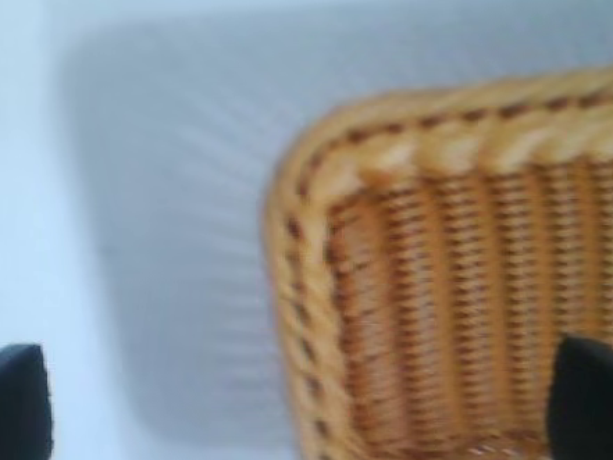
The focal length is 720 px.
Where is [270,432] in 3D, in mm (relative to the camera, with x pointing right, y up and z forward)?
(-15, -85, 298)

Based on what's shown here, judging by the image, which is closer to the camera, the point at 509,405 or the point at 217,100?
the point at 217,100

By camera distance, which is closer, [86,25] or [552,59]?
[86,25]

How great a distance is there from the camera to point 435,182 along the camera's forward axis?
277 mm

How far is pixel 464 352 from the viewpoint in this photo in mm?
295

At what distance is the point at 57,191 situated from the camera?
0.885 ft

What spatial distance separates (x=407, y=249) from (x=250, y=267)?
63 mm

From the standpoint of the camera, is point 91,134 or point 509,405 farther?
point 509,405

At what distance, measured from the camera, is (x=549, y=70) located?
0.954 ft

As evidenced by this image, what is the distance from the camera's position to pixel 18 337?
0.907ft

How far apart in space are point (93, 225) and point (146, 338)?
0.160 ft

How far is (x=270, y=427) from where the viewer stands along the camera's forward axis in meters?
0.297

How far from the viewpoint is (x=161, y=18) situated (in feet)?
0.871

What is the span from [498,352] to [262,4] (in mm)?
168

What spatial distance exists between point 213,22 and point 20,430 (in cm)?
19.1

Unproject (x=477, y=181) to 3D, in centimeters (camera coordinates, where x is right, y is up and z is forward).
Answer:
(6.7, 1.9, 28.2)

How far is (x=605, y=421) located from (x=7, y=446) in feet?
0.290

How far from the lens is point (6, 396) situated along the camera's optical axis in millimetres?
106

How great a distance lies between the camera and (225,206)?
0.918 ft

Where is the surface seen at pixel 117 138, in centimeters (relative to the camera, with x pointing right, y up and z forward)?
(-7.1, 3.4, 27.0)

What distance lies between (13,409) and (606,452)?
88 millimetres
